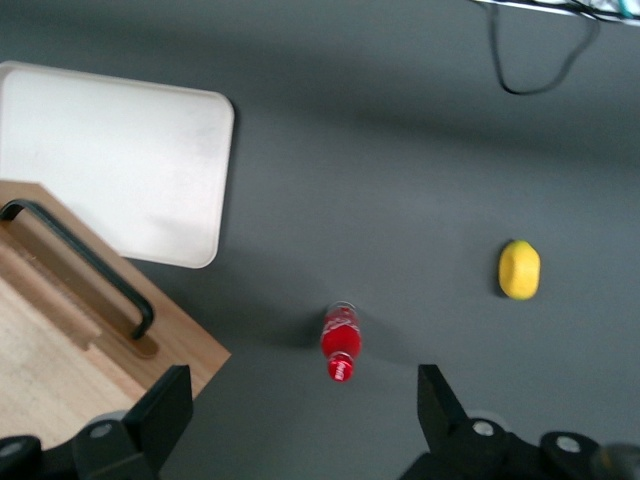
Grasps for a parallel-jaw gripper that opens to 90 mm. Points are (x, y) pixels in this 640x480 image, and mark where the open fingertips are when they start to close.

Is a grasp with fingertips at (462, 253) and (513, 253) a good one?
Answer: No

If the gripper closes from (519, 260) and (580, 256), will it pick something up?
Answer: No

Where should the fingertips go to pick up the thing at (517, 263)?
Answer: [[490, 269], [541, 271]]

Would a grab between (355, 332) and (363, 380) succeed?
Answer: No

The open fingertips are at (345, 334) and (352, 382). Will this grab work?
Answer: Yes

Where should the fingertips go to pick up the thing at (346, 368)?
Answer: [[319, 358], [362, 360]]

